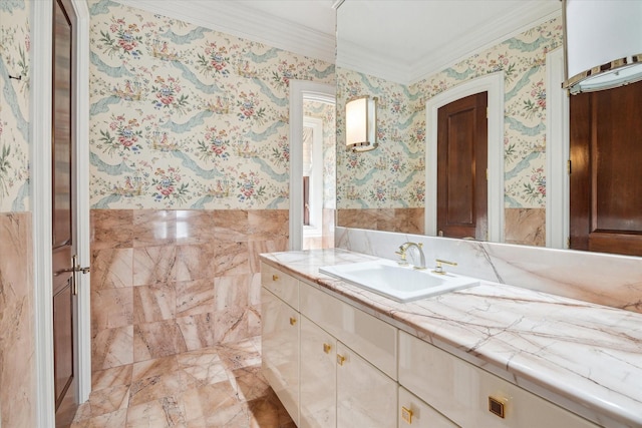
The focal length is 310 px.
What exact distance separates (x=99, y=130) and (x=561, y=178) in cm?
264

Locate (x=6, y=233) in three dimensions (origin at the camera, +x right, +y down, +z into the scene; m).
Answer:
(-0.91, 0.06, 0.89)

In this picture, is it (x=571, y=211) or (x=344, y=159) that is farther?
(x=344, y=159)

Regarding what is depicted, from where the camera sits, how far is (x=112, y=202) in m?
2.17

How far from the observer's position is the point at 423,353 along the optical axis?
82 centimetres

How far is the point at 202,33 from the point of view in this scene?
2.45 m

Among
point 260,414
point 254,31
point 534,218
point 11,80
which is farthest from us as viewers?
point 254,31

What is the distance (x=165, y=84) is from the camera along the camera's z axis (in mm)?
2320

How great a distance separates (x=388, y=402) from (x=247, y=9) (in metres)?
2.86

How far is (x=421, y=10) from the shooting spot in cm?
167

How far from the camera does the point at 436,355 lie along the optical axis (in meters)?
0.79

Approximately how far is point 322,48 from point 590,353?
3010mm

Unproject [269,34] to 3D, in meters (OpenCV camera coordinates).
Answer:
(-0.45, -1.57, 2.69)

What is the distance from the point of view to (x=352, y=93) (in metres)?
2.27

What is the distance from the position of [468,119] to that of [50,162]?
1.86m

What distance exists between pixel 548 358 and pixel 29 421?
5.03 feet

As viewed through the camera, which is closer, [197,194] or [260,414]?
[260,414]

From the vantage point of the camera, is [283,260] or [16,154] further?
[283,260]

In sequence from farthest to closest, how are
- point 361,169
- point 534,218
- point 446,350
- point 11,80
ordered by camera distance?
point 361,169
point 534,218
point 11,80
point 446,350

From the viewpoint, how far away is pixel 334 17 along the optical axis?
2627 millimetres

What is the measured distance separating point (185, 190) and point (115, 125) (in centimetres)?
63

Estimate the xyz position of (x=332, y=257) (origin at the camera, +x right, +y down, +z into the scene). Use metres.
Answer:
(0.07, 0.27, 1.94)

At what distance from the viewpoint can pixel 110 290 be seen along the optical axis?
217cm
